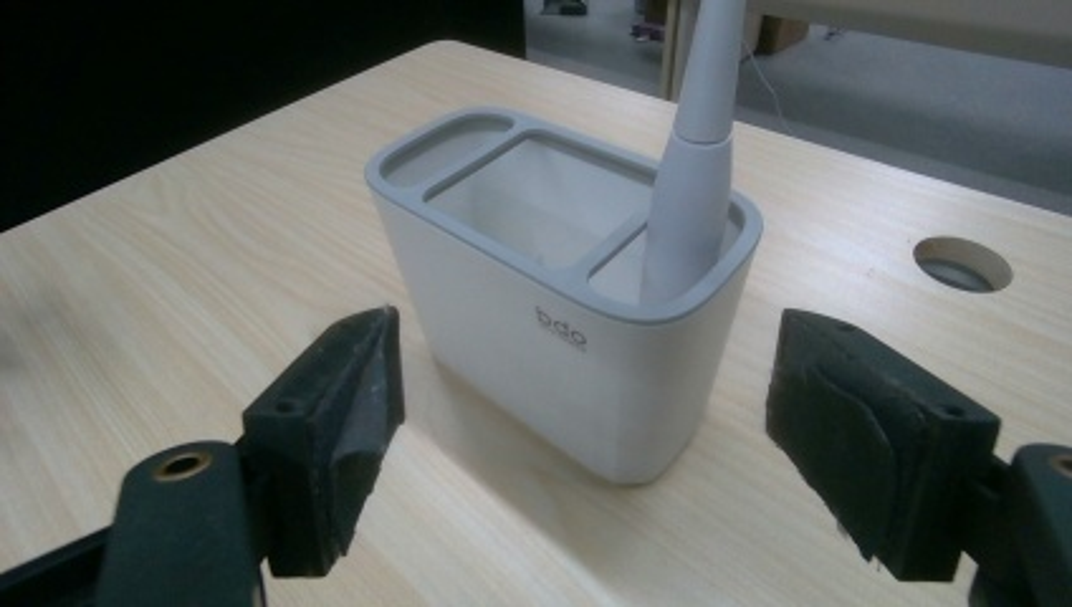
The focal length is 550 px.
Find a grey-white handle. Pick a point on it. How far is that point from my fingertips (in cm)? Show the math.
Where the fingertips would meet: pixel (578, 335), depth ~ 11.2 cm
Grey-white handle: pixel (694, 153), depth ~ 15.0 cm
Forward = object depth - fingertip depth = 15.0 - 11.2 = 3.8 cm
Right of the fingertips ~ 3.5 cm
Down from the fingertips ~ -4.7 cm
Distance = sqrt(forward**2 + right**2 + down**2) = sqrt(3.8**2 + 3.5**2 + (-4.7)**2) = 7.0 cm
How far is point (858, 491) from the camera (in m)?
0.08
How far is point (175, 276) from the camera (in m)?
0.36
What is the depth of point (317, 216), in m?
0.39
